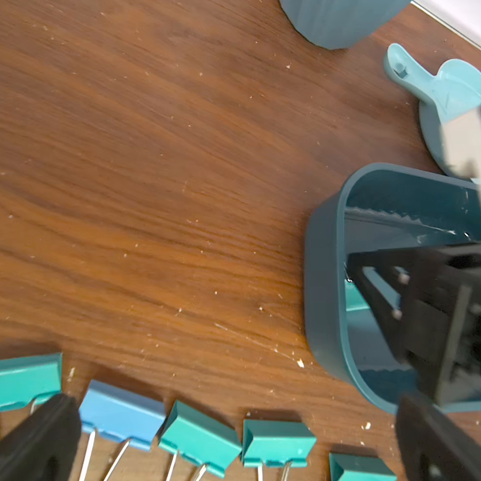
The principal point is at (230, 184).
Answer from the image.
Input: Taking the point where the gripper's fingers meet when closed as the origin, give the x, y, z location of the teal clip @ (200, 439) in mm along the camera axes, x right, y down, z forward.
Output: (-21, 94, 125)
